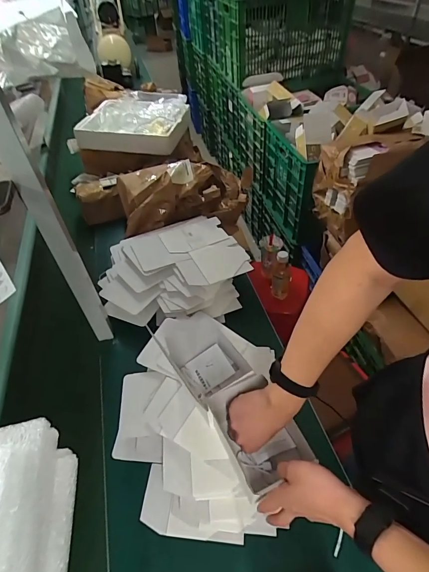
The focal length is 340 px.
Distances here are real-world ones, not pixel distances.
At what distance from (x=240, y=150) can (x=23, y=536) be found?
7.571 feet

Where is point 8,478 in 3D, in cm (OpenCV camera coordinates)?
(-10.8, 10.1, 17.8)

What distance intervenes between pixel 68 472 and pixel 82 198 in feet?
3.703

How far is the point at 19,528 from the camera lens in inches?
6.88

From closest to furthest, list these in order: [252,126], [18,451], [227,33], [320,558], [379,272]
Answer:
1. [18,451]
2. [379,272]
3. [320,558]
4. [252,126]
5. [227,33]

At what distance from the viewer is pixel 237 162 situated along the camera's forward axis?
2362mm

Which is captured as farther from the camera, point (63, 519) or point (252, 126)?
point (252, 126)

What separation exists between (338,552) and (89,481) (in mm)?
513

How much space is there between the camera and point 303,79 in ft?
6.629

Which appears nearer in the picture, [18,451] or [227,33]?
[18,451]

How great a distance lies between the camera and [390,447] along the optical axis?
18.63 inches

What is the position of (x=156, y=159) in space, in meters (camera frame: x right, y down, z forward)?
(-0.233, -0.508, 1.365)

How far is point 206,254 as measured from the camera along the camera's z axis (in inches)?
37.33

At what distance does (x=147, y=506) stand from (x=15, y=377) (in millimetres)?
405

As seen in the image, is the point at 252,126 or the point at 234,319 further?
the point at 252,126

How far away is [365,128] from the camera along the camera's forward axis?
4.440ft

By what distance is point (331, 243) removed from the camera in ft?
4.382

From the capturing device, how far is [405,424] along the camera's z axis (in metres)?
0.461

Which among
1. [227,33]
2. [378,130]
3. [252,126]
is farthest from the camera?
[227,33]

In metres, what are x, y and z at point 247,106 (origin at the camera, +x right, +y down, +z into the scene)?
(0.181, -0.993, 1.881)

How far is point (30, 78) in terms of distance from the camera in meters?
0.951

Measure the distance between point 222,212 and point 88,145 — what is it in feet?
2.234

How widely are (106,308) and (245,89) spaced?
65.09 inches
